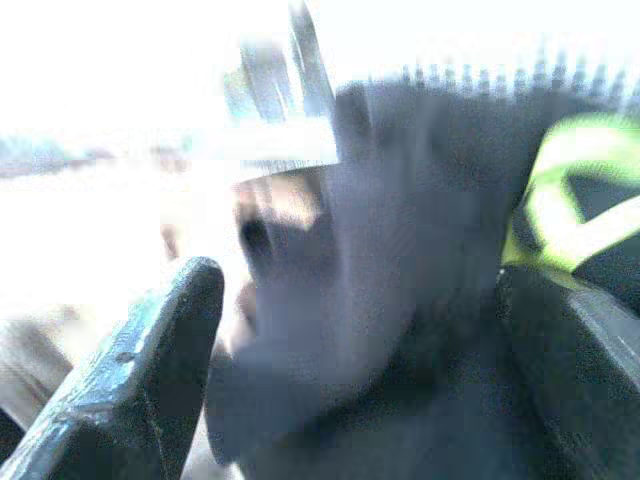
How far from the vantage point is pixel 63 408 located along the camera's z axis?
0.177 feet

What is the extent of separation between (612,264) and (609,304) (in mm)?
26

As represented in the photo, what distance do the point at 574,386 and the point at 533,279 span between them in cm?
2.2

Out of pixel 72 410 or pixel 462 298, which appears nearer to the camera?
pixel 72 410

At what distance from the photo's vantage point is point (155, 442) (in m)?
0.064

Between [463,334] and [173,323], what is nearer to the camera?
[173,323]

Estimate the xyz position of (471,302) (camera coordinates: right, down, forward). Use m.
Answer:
(0.037, 0.016, 0.101)

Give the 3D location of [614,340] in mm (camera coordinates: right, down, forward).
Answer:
(47, 17, 65)

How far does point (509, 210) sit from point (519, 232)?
1.0 centimetres

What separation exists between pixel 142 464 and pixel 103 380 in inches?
0.57

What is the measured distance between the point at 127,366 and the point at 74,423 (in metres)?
0.010

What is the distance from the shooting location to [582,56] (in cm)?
12.1

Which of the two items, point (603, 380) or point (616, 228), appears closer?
point (603, 380)

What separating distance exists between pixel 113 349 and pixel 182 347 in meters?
0.012

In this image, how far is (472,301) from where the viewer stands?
0.333 ft

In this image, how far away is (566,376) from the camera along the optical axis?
0.075m

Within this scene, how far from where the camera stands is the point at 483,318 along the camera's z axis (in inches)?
3.95

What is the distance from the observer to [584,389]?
0.070 metres

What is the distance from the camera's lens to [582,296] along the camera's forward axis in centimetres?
7.4

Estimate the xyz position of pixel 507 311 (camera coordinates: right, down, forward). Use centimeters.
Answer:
(4.3, 1.7, 9.4)

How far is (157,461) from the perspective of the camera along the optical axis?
64mm
